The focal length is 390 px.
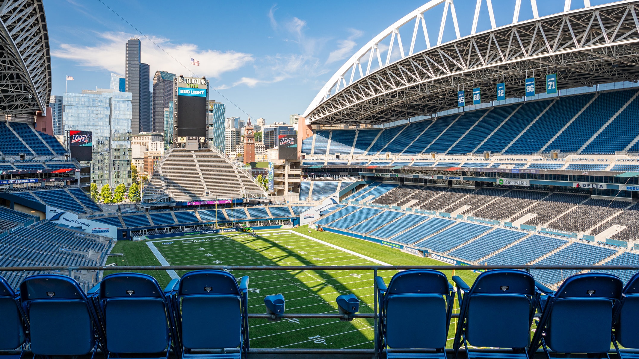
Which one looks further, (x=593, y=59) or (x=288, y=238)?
(x=288, y=238)

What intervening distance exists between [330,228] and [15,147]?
34637 millimetres

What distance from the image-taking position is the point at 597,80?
34809 millimetres

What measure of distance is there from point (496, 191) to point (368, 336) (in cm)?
2681

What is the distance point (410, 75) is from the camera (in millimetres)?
35946

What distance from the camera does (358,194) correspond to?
51.0m

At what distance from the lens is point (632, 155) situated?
28489mm

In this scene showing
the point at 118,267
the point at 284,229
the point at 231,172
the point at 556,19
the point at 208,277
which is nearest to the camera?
the point at 118,267

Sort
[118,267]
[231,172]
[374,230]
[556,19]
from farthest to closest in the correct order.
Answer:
[231,172] > [374,230] > [556,19] > [118,267]

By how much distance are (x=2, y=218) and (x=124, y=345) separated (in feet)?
107

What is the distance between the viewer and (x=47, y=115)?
45.6 meters

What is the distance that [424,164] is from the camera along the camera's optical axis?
43.1 m

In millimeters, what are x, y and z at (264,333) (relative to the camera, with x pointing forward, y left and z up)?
(15259, 2183, -6085)

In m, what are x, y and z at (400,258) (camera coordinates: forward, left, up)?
(29.96, -6.13, -5.97)

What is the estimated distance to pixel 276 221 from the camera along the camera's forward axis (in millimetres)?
47999

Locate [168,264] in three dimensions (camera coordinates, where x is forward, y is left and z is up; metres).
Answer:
(27.06, 10.63, -5.97)

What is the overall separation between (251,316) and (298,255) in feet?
90.9

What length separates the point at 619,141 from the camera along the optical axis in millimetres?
30654

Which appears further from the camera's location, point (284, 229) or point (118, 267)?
point (284, 229)

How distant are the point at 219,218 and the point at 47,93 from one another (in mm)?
22842

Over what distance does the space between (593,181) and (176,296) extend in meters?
33.1

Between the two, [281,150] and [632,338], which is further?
[281,150]

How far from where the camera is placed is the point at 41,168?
40.3 metres
